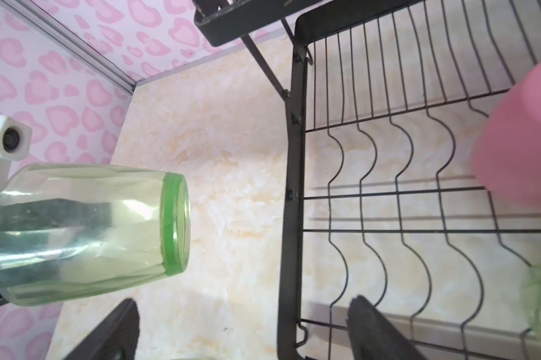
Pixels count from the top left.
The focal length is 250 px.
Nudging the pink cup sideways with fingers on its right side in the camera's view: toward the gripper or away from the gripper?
toward the gripper
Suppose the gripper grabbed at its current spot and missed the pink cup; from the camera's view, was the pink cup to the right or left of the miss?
right
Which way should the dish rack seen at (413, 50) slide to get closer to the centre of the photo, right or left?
left
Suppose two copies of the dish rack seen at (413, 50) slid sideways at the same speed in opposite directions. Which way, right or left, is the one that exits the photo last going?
left
